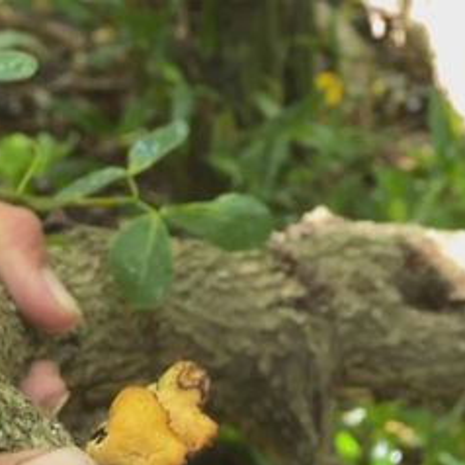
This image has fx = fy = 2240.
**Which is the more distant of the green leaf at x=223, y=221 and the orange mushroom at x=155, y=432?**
green leaf

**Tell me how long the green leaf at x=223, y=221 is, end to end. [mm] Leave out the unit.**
25

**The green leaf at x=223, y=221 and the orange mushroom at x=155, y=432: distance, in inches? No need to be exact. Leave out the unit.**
4

